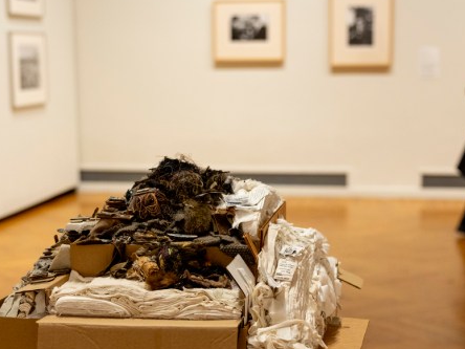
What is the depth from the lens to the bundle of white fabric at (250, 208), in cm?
319.1
